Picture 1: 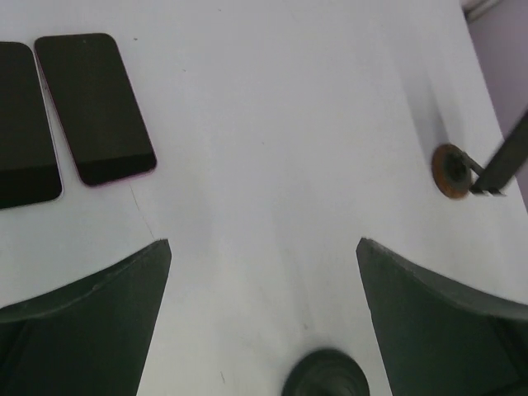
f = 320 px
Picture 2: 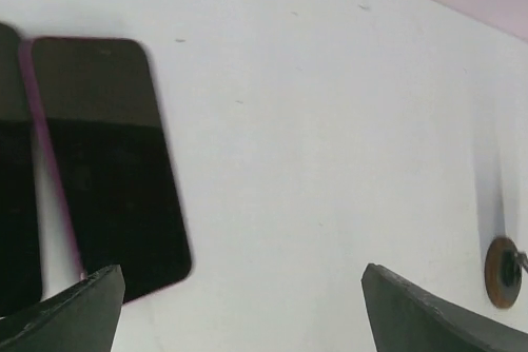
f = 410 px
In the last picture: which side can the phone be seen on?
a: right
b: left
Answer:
b
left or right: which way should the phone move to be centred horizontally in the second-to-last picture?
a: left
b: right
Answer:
b
